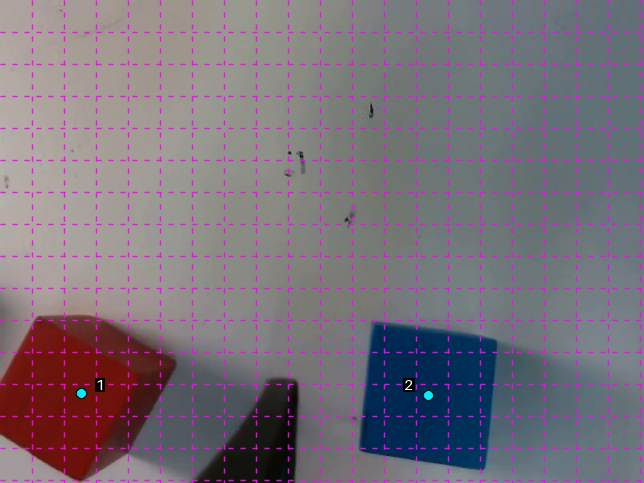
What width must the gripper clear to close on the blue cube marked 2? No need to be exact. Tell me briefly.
The blue cube marked 2 is roughly 5 cm across.

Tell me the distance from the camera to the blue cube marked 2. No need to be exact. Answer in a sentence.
The camera's distance to the blue cube marked 2 comes out to 24 cm.

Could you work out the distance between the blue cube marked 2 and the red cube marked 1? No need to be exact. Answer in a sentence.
From the blue cube marked 2 to the red cube marked 1 it is 14 cm.

